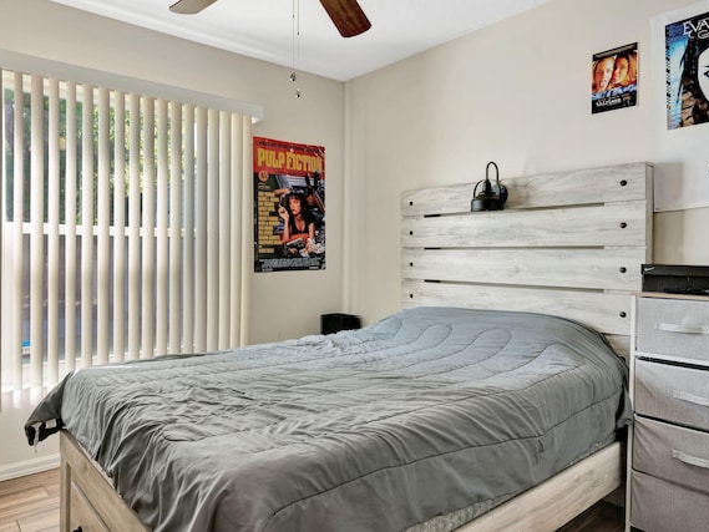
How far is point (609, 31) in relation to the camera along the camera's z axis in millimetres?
2505

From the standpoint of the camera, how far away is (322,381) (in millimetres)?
1832

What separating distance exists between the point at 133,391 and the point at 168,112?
1946mm

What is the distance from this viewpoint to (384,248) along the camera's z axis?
369 centimetres

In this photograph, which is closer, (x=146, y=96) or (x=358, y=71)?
(x=146, y=96)

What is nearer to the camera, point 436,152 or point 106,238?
point 106,238

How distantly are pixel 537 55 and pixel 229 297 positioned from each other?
2.33 meters

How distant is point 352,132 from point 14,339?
2.65m

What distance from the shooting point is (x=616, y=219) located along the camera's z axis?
94.3 inches

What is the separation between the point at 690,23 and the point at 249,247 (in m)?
2.63

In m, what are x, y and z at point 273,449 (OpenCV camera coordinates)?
(-0.19, 0.43, 1.18)

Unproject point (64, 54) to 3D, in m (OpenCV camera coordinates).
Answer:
(-1.59, -1.16, 2.73)

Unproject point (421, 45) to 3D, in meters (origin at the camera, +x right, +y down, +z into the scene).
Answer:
(0.44, -1.45, 3.32)

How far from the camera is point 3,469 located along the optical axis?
8.48 feet

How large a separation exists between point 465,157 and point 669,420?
182 cm

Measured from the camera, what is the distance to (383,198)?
3707 mm

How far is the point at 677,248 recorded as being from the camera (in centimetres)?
229

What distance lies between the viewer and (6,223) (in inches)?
101

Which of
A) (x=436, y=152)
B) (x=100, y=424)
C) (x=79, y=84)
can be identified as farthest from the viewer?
(x=436, y=152)

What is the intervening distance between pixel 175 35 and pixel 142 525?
2828mm

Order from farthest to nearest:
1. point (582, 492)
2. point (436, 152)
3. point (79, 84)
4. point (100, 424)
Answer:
point (436, 152) > point (79, 84) > point (582, 492) > point (100, 424)

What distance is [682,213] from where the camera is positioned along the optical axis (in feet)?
7.48

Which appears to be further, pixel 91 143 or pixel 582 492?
pixel 91 143
